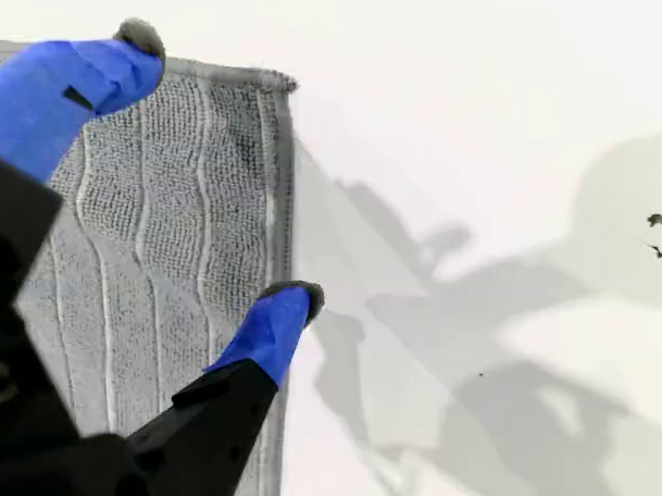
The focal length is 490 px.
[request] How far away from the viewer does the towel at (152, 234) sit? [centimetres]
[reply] 18.2 cm
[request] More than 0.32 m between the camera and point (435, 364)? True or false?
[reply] False
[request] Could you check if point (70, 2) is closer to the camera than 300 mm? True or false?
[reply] True
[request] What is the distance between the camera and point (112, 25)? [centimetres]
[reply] 15.7 cm
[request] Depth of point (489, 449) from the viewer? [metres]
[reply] 0.173 m
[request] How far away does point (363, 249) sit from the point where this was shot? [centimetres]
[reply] 16.3 cm
